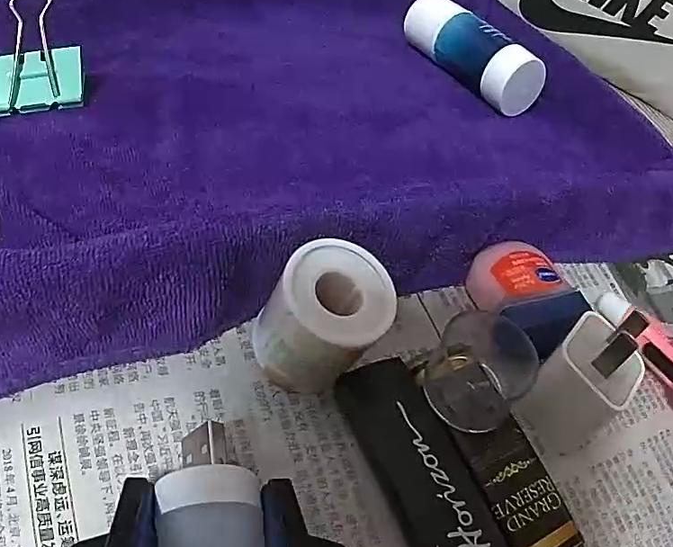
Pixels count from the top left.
Camera distance of the point at [609, 251]? Report lengths in cm. Leave out the unit.
21.2

How far back from the lens is the point at [282, 369]? Report lengths in cm. Leave out the unit.
13.6

From where the camera stands, is the point at [75, 505] or the point at [565, 305] closer?
point at [75, 505]

I want to know how far the point at [609, 251] is from the point at [75, 505]. Report lengths in cm. Leave out the unit.
21.3

How far away does the point at [546, 391] sit from the point where this was shot? Report lengths in cm. Leave out the unit.
14.7

depth of the point at [38, 534]
Report lengths in cm. Leave out the unit.
10.2

